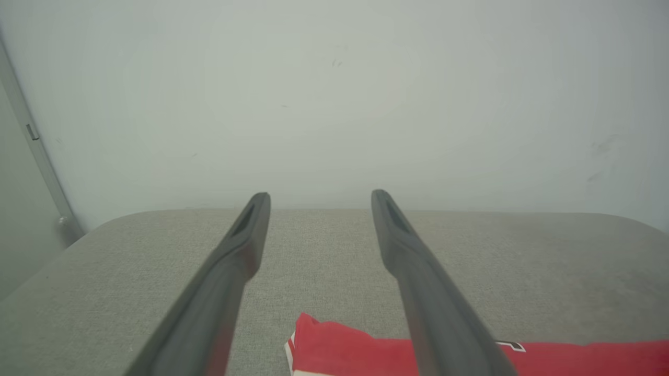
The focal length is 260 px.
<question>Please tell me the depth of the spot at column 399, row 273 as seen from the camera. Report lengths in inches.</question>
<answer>3.0 inches</answer>
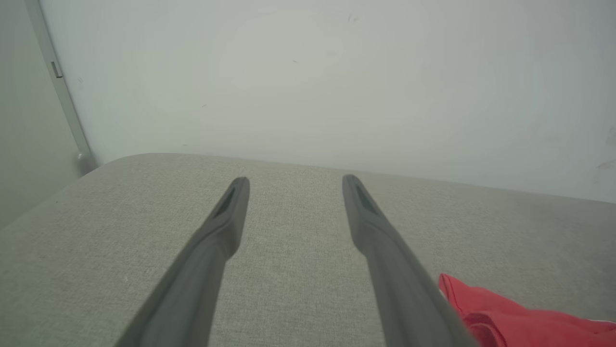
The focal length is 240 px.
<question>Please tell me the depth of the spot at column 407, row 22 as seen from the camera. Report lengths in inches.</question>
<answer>18.5 inches</answer>
